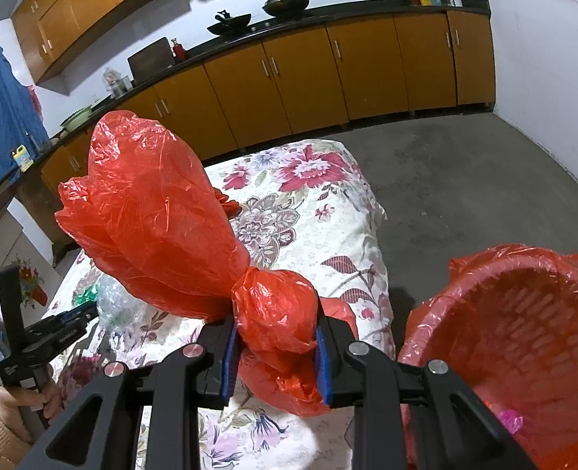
Between point (342, 47) and point (405, 360), the object deeper in the scene is point (342, 47).
The camera depth at point (483, 299) is one hundred eighty-nine millimetres.
The depth of point (256, 79) is one thousand three hundred sixty-five millimetres.
